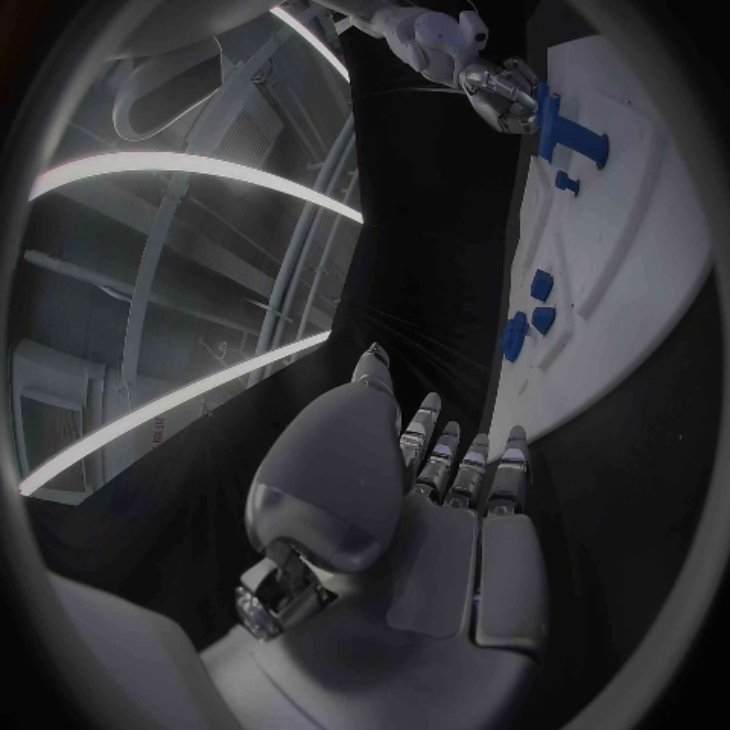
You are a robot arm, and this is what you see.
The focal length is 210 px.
Q: Estimate depth: the spot at (x=539, y=441).
[1] 11.8cm [2] 23.3cm [3] 45.9cm
A: 1
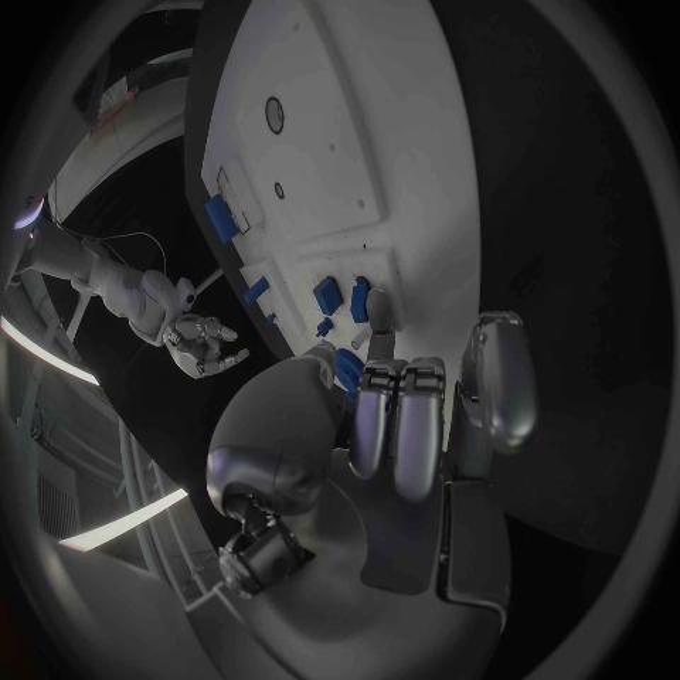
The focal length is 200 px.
Q: Estimate depth: the spot at (x=373, y=313).
[1] 5.3cm [2] 11.4cm [3] 7.8cm
A: 2
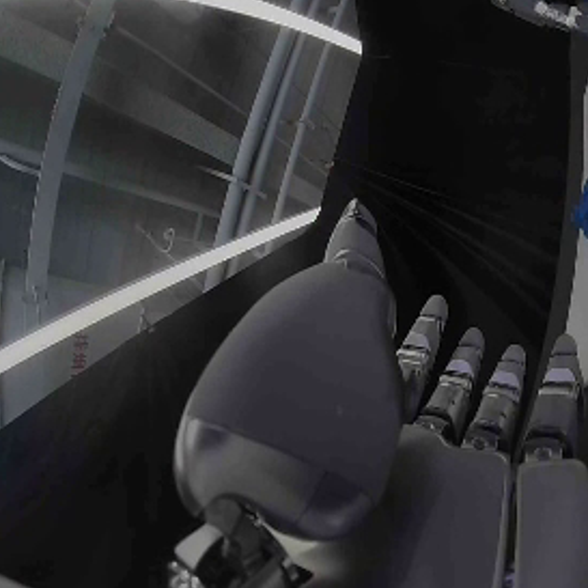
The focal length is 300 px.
Q: Estimate depth: the spot at (x=164, y=175).
[1] 91.2cm [2] 141.2cm [3] 338.3cm [4] 218.6cm
A: 4
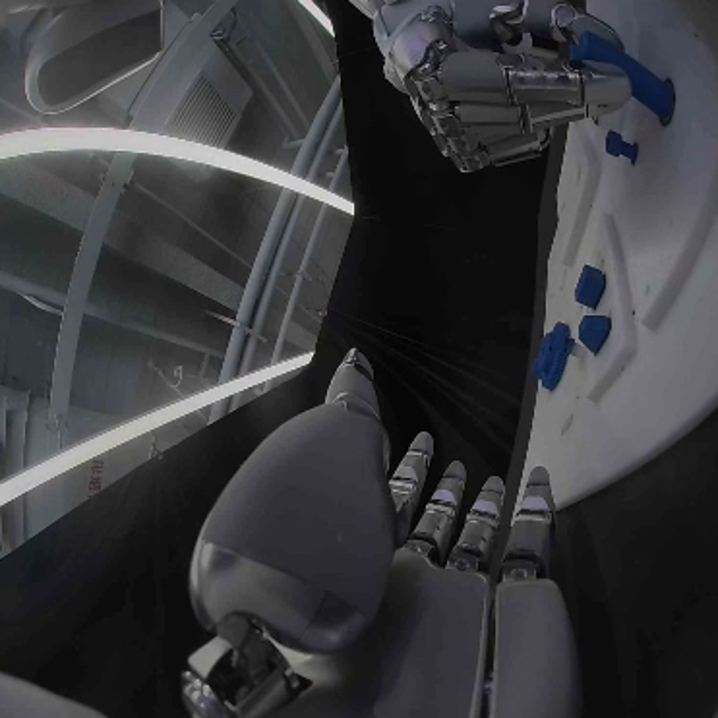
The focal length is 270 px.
Q: Estimate depth: the spot at (x=142, y=250).
[1] 545.5cm [2] 292.2cm [3] 83.8cm [4] 156.5cm
A: 4
